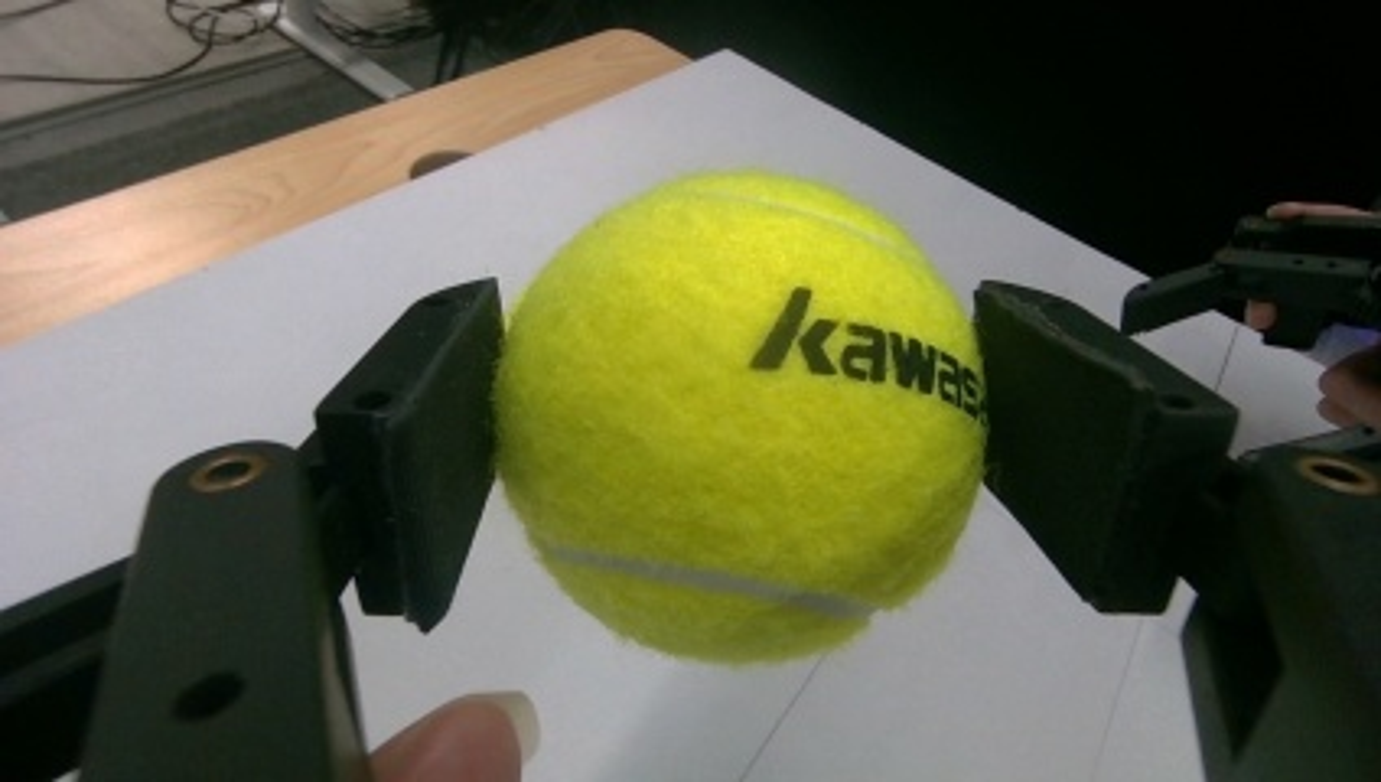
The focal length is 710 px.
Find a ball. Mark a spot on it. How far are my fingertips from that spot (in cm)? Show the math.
Where the fingertips would meet: at (721, 360), depth: about 10.8 cm
Ball: at (740, 418), depth: about 6.3 cm
Forward = object depth - fingertip depth = 6.3 - 10.8 = -4.5 cm
Right of the fingertips: about 0.0 cm
Down from the fingertips: about 0.7 cm
Straight-line distance = sqrt(forward^2 + right^2 + down^2) = sqrt((-4.5)^2 + 0.0^2 + 0.7^2) = 4.6 cm
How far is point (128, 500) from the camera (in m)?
0.23
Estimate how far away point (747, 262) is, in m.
0.07
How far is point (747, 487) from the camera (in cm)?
6.4
